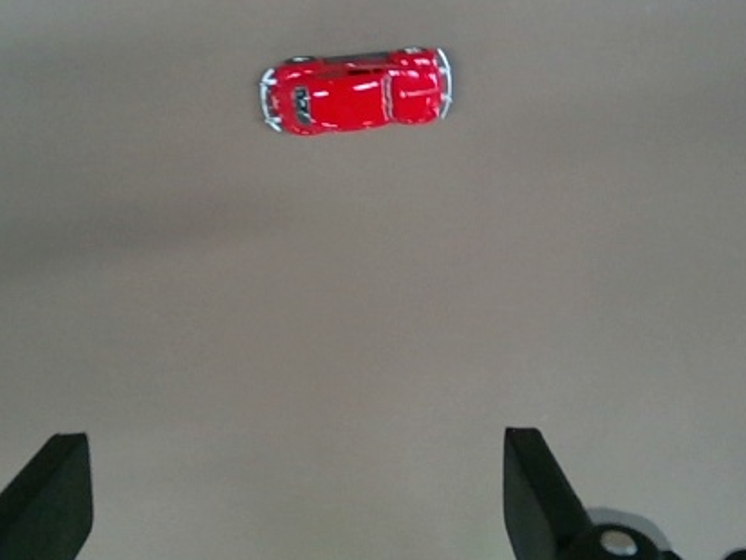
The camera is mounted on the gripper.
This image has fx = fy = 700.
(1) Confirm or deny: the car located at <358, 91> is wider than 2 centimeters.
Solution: yes
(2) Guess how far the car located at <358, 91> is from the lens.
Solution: 41.6 centimeters.
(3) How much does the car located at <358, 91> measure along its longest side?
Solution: It's about 11.8 centimeters long.
